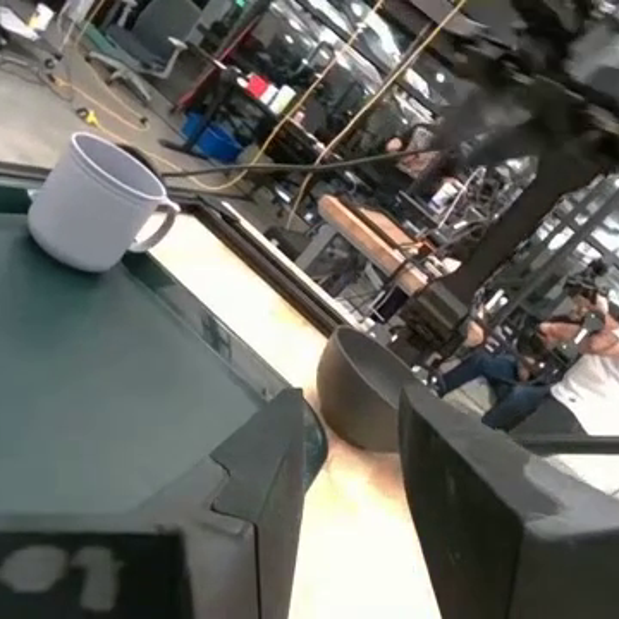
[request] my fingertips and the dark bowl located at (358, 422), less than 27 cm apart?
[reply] No
